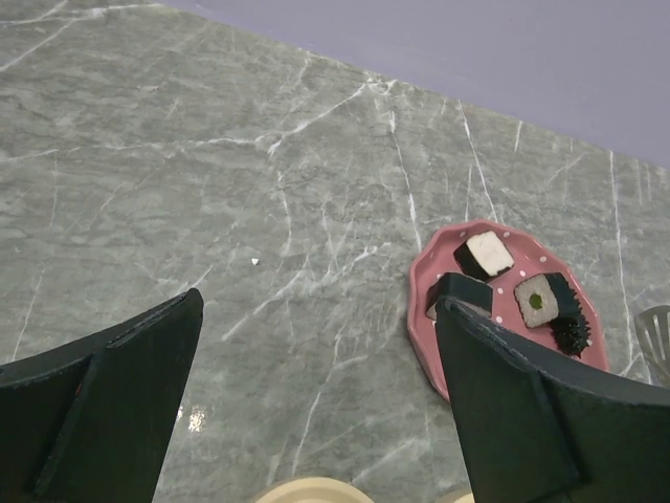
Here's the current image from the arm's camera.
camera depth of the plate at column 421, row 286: 34.7cm.
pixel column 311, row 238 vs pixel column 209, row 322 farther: Pixel column 311, row 238.
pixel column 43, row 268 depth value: 27.2cm.
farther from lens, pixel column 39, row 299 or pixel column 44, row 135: Pixel column 44, row 135.
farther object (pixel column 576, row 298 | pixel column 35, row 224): Pixel column 576, row 298.
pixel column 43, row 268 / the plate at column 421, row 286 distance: 28.0cm.
